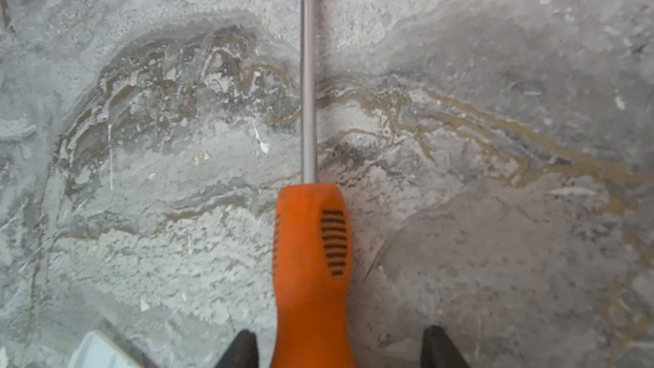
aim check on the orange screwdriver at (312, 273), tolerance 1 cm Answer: no
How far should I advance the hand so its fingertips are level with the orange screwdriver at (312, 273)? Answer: ~0.6 cm
